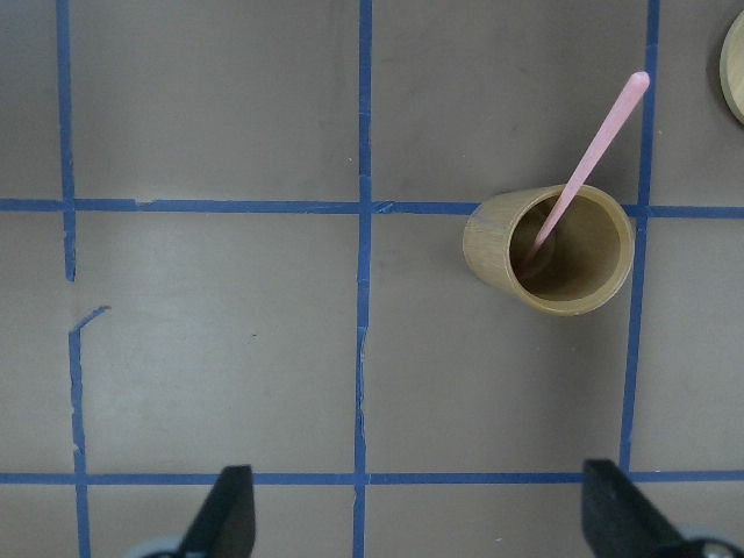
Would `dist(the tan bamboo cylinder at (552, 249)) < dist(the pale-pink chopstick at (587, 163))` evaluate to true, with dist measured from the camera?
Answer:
no
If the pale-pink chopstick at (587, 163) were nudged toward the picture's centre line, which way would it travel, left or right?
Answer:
left
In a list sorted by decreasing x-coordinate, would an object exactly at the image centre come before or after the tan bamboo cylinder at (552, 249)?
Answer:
after
